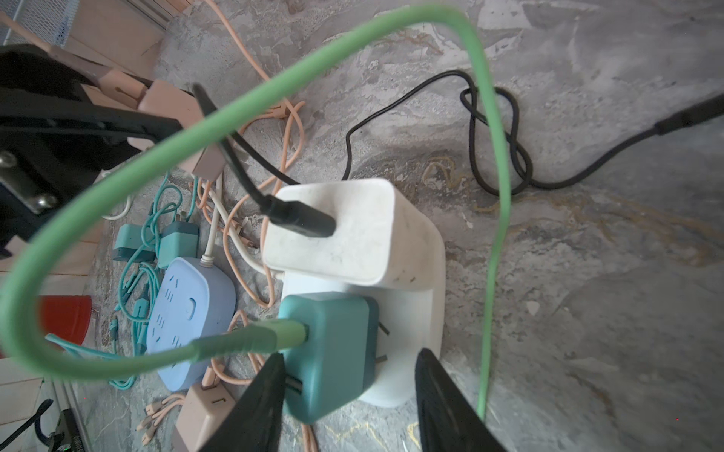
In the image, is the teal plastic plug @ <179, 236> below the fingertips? No.
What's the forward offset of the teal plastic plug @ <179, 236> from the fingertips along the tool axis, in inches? Something like 7.5 inches.
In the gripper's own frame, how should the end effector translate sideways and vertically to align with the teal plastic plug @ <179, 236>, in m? Move 0.183 metres left and 0.056 metres down.
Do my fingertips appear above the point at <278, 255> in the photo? No.
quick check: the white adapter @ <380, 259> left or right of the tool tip Right for the white adapter @ <380, 259>.
